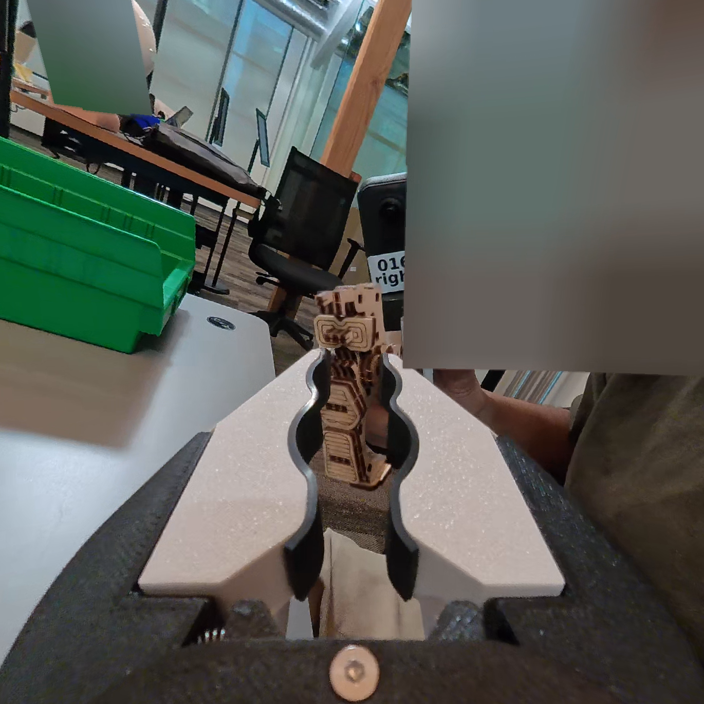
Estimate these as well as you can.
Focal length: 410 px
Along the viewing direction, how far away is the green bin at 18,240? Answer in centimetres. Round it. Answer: 31 centimetres
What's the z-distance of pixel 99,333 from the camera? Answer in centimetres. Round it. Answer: 35 centimetres
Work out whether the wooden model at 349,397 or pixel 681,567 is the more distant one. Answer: Pixel 681,567
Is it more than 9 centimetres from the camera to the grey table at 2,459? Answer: Yes
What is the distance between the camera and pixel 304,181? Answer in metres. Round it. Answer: 2.49 metres
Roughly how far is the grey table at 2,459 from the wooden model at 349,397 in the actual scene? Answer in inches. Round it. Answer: 8 inches
